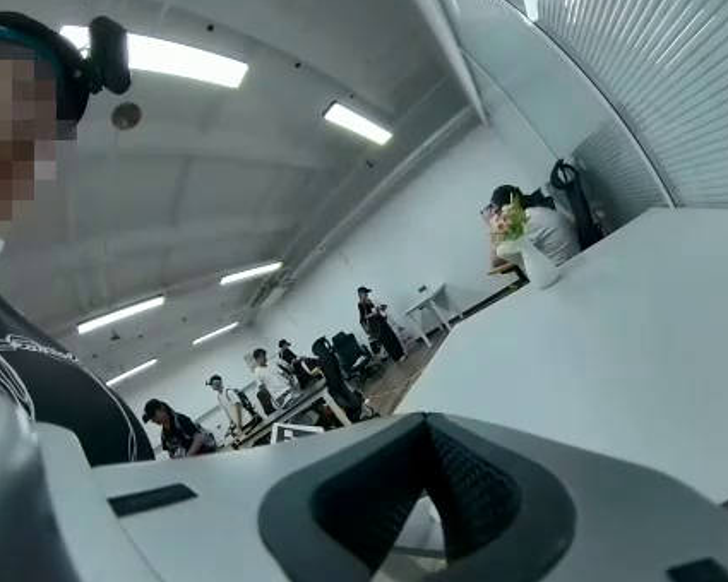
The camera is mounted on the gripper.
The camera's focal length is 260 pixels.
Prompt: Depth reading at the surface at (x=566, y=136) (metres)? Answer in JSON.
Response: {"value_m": 0.99}

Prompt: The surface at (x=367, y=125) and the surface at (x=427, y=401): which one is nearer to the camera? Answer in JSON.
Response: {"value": "surface at (x=427, y=401)"}

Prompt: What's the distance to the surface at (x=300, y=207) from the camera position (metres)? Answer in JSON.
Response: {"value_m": 5.15}

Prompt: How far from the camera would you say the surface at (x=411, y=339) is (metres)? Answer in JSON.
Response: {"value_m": 5.32}

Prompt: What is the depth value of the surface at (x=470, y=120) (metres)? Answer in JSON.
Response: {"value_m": 3.75}

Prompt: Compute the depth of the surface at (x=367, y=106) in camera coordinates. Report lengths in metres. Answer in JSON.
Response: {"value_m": 3.60}

